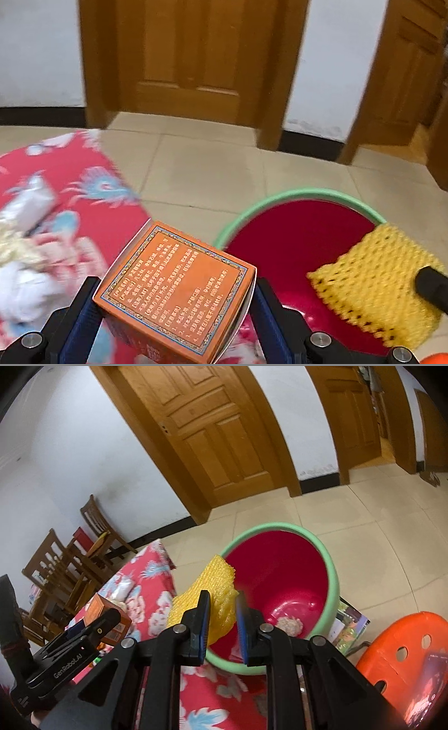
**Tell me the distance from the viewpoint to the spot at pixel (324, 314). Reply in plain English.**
I'd estimate 46.0 cm.

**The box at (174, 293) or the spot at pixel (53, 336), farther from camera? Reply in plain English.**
The box at (174, 293) is deeper.

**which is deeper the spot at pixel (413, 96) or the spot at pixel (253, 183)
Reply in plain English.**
Looks like the spot at pixel (413, 96).

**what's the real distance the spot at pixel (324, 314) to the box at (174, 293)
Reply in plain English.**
Just about 45.9 cm.

